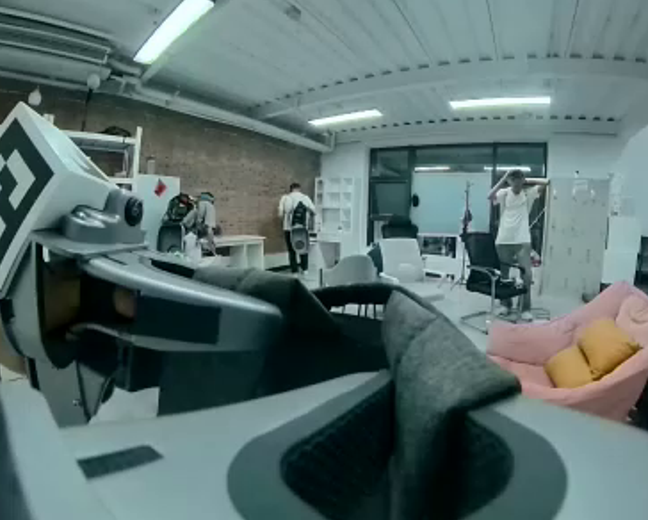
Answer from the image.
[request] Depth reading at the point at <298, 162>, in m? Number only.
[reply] 5.63
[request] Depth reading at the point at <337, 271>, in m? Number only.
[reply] 2.26
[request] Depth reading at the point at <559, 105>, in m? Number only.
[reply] 2.58
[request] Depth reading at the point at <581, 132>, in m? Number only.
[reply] 2.82
